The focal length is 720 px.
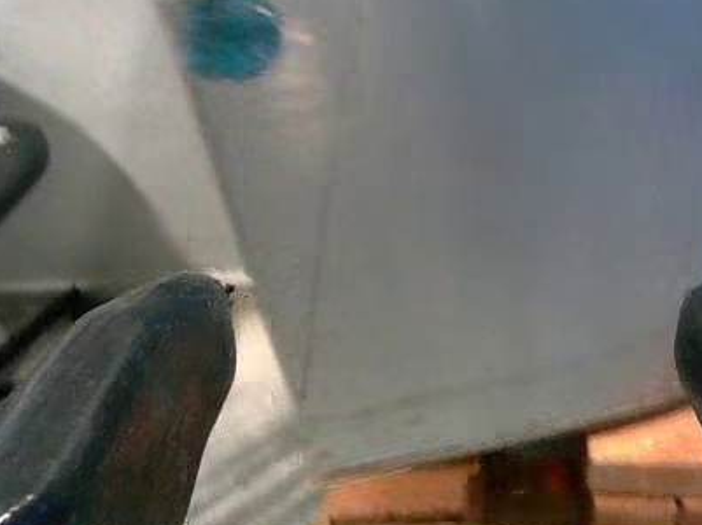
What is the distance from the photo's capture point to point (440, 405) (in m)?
0.804

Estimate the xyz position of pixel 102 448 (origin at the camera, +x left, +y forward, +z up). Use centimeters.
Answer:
(2.2, 6.5, -1.7)

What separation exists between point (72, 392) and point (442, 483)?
35.82 inches

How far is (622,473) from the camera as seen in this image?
0.769 meters

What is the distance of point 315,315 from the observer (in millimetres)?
737

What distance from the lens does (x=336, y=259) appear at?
0.694 meters

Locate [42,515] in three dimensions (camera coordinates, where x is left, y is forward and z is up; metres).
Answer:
(0.025, 0.059, -0.020)

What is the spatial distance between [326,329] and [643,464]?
38.2cm

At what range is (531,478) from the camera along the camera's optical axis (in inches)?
38.02

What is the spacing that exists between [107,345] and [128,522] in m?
0.018

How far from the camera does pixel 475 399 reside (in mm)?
800

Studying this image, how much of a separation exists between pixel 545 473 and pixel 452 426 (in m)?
0.233

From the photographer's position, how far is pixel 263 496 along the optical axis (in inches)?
41.34

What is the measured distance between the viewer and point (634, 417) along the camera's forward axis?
804 mm

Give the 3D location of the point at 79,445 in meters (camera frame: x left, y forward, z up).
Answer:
(0.023, 0.063, -0.016)

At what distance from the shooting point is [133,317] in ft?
0.264
